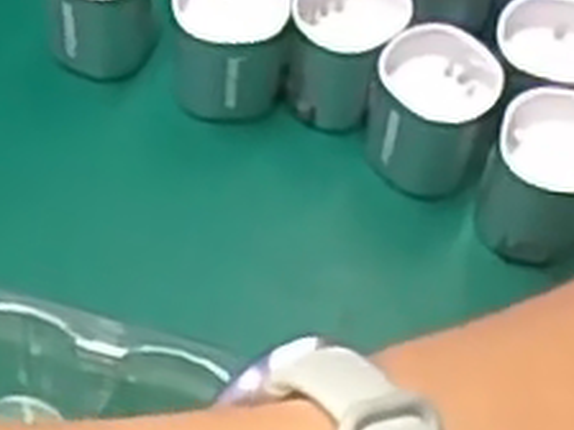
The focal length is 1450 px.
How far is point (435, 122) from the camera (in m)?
0.362
